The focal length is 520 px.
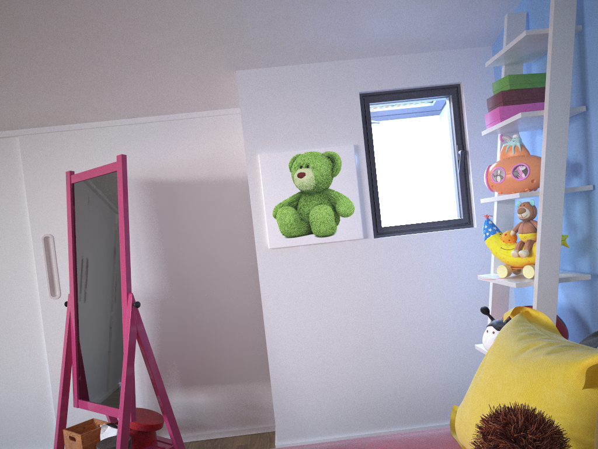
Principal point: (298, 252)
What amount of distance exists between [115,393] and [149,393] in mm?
548

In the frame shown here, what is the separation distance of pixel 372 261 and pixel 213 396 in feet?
3.80

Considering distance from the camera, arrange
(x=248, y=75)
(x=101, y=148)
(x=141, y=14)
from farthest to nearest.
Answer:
(x=101, y=148), (x=248, y=75), (x=141, y=14)

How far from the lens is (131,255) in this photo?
2772 mm

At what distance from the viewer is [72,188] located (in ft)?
8.23

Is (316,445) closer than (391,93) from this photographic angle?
Yes

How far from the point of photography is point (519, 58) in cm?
200

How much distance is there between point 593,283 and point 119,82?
7.04 feet

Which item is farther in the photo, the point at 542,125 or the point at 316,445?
the point at 542,125

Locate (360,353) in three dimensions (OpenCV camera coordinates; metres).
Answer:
(0.29, 0.48, 2.47)

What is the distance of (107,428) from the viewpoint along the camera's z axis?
7.80 feet

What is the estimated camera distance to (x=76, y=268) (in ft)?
8.15

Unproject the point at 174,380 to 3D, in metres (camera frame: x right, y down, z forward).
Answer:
(-0.67, 0.69, 2.81)

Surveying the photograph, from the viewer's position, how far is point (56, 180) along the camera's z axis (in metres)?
2.74

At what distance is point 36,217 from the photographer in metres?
2.74

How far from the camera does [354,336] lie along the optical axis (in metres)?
2.47

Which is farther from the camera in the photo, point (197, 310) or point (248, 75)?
point (197, 310)

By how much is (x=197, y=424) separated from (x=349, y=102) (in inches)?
73.3

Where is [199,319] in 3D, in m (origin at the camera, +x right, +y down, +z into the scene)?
(-0.54, 0.36, 2.80)

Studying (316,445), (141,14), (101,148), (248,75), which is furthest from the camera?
(101,148)

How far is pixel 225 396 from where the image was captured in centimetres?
282

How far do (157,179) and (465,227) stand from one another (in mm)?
1608

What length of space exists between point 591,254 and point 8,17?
2261mm
